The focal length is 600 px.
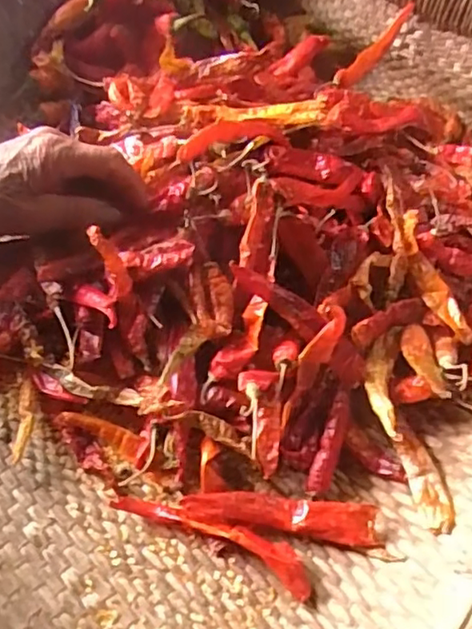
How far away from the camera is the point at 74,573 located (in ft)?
1.09

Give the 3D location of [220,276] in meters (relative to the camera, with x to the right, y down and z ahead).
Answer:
(-0.010, -0.024, 0.384)

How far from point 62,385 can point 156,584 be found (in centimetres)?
12.9

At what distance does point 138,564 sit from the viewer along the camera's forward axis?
340mm

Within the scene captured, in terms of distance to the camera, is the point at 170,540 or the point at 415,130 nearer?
the point at 170,540

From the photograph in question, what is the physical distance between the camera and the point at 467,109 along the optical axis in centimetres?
55.4

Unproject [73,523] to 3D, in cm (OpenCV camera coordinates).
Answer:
(-9.4, 12.1, 34.8)

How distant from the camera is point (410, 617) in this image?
0.31 metres

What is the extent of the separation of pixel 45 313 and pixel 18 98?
0.24 meters

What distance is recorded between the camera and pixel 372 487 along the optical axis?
37.2 cm

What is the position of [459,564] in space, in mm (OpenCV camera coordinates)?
(116, 130, 315)

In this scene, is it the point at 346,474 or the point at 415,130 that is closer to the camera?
the point at 346,474

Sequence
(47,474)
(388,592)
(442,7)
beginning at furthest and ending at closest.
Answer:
(442,7) > (47,474) > (388,592)

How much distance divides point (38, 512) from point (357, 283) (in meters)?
0.24

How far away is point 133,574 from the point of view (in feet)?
1.10

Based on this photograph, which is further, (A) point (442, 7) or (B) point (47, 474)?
(A) point (442, 7)

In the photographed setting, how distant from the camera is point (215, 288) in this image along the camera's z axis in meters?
0.38

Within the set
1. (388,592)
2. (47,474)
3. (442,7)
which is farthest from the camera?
(442,7)

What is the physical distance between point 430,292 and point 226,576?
222mm

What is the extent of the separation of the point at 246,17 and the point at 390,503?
1.454 feet

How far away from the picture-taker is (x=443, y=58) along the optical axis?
1.727ft

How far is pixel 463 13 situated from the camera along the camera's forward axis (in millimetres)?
493

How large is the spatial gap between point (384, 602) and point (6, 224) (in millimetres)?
316
